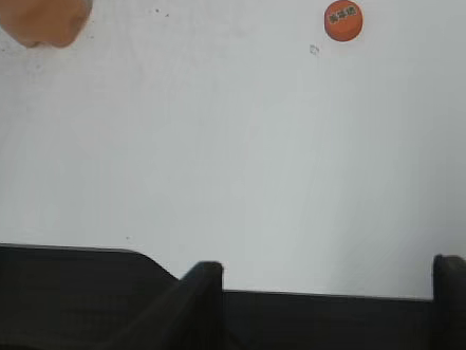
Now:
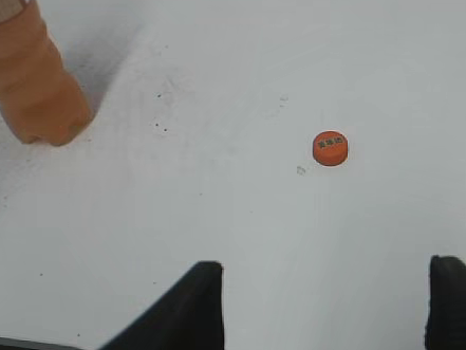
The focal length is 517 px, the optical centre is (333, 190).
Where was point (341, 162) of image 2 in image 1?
[356, 35]
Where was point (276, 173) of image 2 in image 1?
[289, 57]
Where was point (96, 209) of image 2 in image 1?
[116, 114]
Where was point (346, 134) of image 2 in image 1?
[360, 3]
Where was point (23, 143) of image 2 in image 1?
[28, 47]
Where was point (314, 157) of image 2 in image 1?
[326, 31]
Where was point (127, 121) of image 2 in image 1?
[125, 9]
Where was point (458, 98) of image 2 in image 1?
out of view
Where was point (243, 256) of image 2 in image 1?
[266, 150]
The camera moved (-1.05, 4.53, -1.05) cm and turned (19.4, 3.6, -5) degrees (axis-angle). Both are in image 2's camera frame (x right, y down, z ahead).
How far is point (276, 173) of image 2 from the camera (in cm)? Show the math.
Same point in image 1: (289, 57)
Lens distortion: small
Corrected for the turn = (289, 57) rotated by (-19.4, -3.6, 5) degrees = (262, 230)
Shift in y = 230 - 173 = 57 px
Pixels from centre = 230 - 190 = 40 px
Depth = (focal length · move down - pixels from centre · move ahead) / shift = (517 · 4.53 - 40 · (-1.05)) / 57 = (2342.01 - (-42)) / 57 = 2384.01 / 57 = 41.8 cm
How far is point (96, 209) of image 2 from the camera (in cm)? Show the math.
Same point in image 1: (116, 114)
Lens distortion: small
Corrected for the turn = (116, 114) rotated by (-19.4, -3.6, 5) degrees = (76, 270)
Shift in y = 270 - 209 = 61 px
Pixels from centre = 270 - 190 = 80 px
Depth = (focal length · move down - pixels from centre · move ahead) / shift = (517 · 4.53 - 80 · (-1.05)) / 61 = (2342.01 - (-84)) / 61 = 2426.01 / 61 = 39.8 cm
